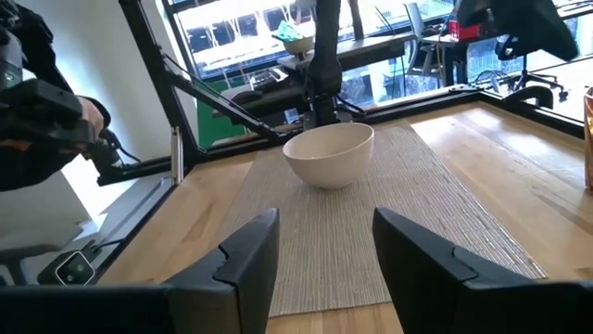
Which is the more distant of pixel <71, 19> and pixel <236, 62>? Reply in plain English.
That would be pixel <236, 62>.
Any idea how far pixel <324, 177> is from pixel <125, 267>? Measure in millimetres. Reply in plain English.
Somewhere around 315 mm.
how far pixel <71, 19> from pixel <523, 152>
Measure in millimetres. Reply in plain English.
About 3393 mm apart.
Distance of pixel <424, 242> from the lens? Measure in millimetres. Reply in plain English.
It's roughly 76 mm from the lens.
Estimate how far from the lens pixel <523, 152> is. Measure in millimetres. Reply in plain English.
449 mm, roughly.
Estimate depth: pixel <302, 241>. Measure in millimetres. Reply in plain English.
That's 382 mm.
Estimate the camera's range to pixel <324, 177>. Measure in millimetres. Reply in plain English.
Close to 453 mm.
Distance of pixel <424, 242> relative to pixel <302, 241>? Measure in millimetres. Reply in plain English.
About 315 mm.
